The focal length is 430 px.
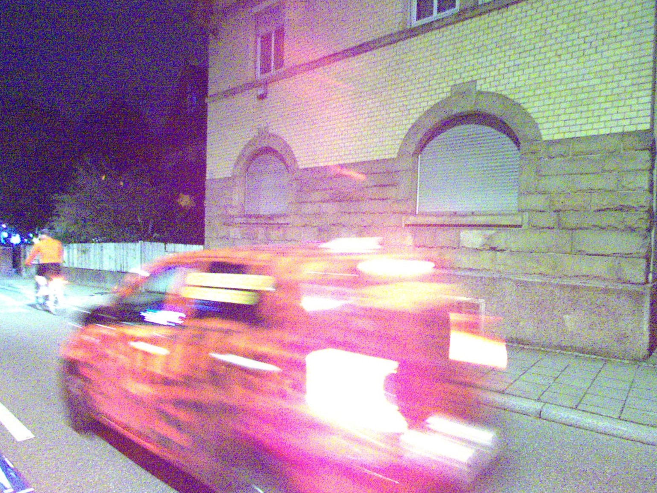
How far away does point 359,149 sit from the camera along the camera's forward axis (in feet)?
25.3

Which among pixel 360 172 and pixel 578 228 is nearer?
pixel 578 228

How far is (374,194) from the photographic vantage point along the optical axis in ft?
24.4

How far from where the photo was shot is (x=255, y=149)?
9659 mm

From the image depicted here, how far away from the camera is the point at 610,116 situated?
17.0 ft

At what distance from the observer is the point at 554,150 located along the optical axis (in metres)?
5.58

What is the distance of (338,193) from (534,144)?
3.44 metres

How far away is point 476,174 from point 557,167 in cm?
117

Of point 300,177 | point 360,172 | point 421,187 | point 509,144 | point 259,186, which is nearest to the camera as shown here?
point 509,144

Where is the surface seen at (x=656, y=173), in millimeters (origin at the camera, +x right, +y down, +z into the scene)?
(3800, -825, 4934)

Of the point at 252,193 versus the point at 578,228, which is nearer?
the point at 578,228

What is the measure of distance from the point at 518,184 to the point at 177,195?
65.5 ft

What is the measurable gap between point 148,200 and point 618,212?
1668cm

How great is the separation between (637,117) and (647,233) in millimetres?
1334

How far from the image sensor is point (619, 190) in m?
5.11

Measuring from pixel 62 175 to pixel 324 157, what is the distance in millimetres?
27600

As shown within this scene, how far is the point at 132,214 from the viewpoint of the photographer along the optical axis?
57.3 feet

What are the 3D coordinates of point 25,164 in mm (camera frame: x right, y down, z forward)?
(-19256, -5051, 27052)

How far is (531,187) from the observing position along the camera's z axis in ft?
19.0

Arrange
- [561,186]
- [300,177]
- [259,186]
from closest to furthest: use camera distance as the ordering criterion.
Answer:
[561,186], [300,177], [259,186]

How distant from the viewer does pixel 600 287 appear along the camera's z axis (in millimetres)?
5216

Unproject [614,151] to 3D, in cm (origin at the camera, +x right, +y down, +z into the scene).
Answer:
(343, -110, 510)
